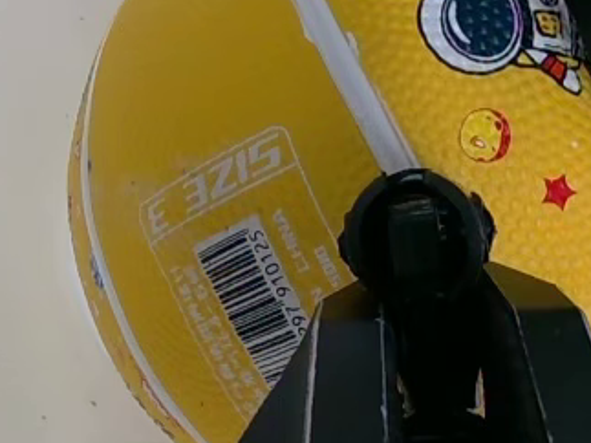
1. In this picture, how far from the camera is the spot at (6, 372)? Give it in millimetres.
Looks like 198 millimetres.
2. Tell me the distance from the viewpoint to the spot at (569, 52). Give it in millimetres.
Roughly 108 millimetres.
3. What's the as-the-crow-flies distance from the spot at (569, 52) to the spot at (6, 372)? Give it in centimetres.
My estimate is 16.4 centimetres.
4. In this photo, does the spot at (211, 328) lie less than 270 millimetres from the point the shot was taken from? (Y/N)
Y
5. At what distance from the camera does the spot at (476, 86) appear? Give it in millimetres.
Somewhere near 105 millimetres.
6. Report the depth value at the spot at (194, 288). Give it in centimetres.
Roughly 11.4 centimetres from the viewpoint.
